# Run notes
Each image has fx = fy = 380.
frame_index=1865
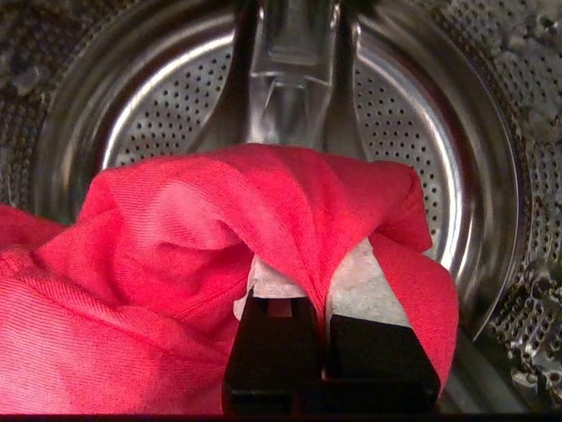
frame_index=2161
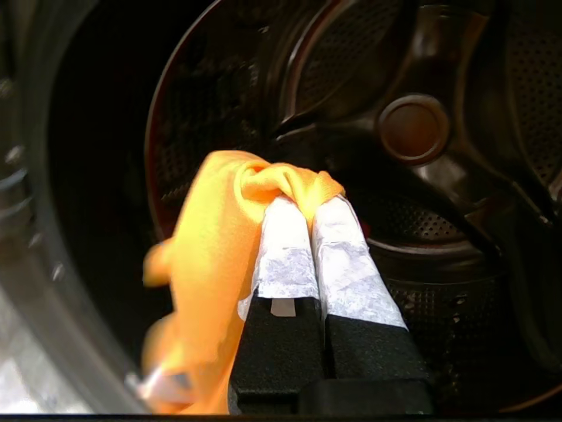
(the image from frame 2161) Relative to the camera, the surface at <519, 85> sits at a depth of fifty-five centimetres.
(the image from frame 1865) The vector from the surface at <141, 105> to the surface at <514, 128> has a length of forty-one centimetres.
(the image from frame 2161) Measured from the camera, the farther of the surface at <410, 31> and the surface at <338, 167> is the surface at <338, 167>.
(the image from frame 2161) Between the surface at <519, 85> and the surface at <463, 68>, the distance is eight centimetres.
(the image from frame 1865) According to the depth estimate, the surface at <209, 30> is forty-four centimetres from the camera.
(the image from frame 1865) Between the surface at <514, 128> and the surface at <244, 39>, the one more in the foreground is the surface at <514, 128>.
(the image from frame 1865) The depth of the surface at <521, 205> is forty centimetres.
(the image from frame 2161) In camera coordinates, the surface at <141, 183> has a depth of thirty-eight centimetres.
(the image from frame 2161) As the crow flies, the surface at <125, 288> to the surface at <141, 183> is eleven centimetres.
